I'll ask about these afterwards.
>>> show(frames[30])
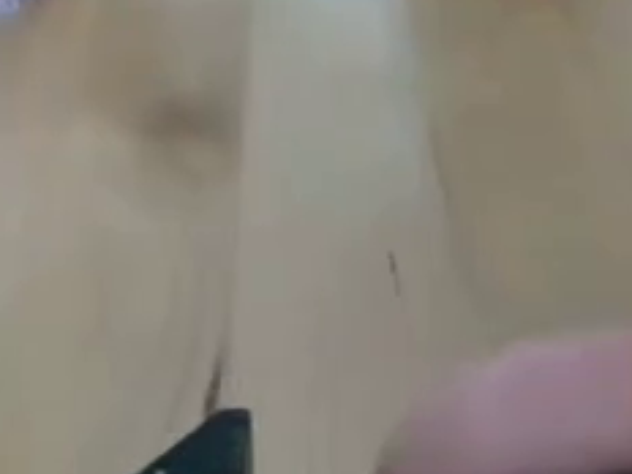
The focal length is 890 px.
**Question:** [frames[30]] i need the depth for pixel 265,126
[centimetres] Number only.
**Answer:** 23.1

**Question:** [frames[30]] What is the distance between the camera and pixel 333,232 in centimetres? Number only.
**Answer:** 20.1

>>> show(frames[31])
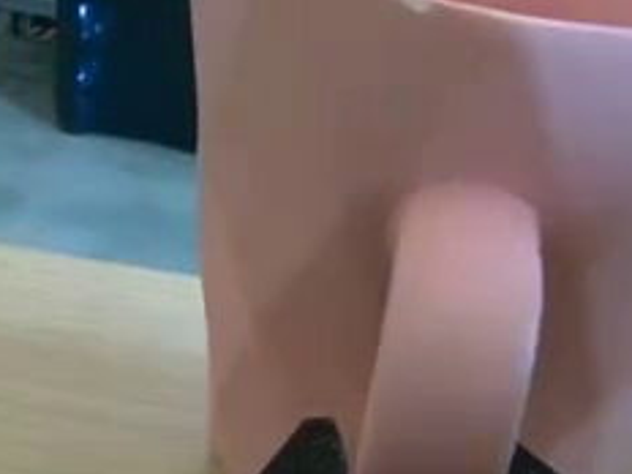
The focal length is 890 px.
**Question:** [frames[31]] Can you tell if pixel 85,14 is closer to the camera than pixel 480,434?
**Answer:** No

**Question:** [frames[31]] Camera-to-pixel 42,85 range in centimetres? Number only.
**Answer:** 278.1

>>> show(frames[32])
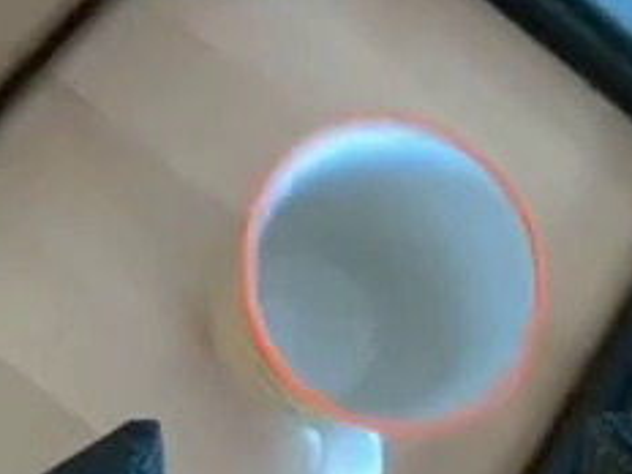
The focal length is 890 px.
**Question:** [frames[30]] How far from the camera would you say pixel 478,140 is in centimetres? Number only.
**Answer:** 22.7

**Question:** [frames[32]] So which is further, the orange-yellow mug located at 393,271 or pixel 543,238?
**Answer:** pixel 543,238

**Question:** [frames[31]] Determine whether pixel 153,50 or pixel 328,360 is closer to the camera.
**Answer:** pixel 328,360

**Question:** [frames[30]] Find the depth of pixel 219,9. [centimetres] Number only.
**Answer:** 27.5

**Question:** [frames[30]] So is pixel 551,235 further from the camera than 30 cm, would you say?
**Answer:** No

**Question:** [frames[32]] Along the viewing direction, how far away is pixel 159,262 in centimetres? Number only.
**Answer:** 32.5

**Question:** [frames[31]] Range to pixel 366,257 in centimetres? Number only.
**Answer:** 10.4

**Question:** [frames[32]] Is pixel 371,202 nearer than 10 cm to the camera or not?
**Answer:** No

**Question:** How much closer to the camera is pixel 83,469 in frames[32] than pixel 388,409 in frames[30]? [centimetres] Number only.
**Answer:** 7.8

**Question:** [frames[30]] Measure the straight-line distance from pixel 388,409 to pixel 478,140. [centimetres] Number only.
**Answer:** 8.7

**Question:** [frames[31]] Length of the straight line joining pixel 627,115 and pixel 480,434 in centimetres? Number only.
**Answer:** 3.6

